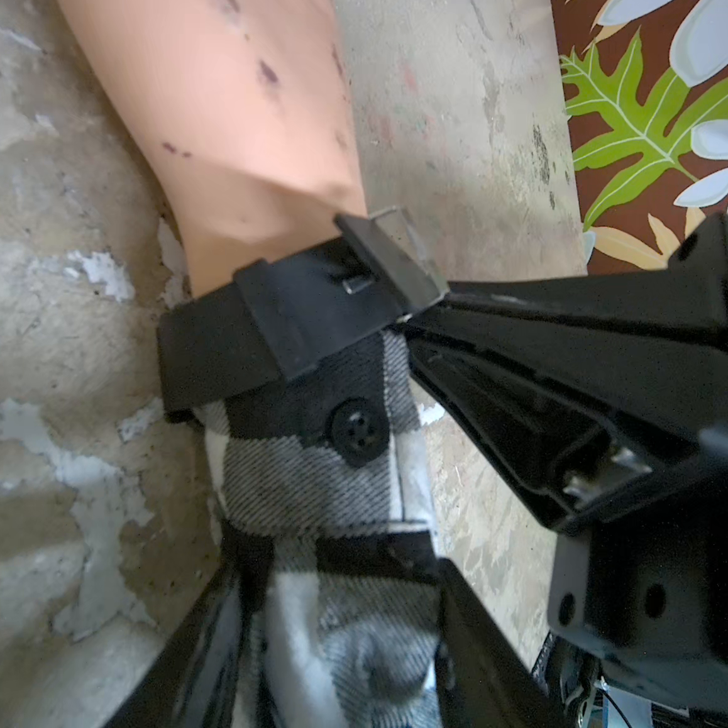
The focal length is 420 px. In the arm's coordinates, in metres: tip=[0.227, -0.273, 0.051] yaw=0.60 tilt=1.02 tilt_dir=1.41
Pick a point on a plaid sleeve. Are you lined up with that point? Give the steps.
Plaid sleeve: pixel (327, 525)
Spot straight below the gripper: (341, 583)
Gap right in the image ≈ -0.013 m
Gap up in the image ≈ 0.015 m
Image right, in the arm's axes = (cos(yaw), sin(yaw)) = (cos(0.60), sin(0.60)) = (0.825, 0.565)
Image up, in the arm's axes = (-sin(yaw), cos(yaw)) = (-0.565, 0.825)
Move = gap right × image right + gap up × image up = -0.013 × (0.825, 0.565) + 0.015 × (-0.565, 0.825) = (-0.019, 0.005) m
Goal = tip + move = (0.227, -0.273) + (-0.019, 0.005) = (0.208, -0.268) m
Length of the move = √((-0.019)² + 0.005²) = 0.01965 m
Lined up (within 0.02 m)? 0.01965 < 0.02, so yes
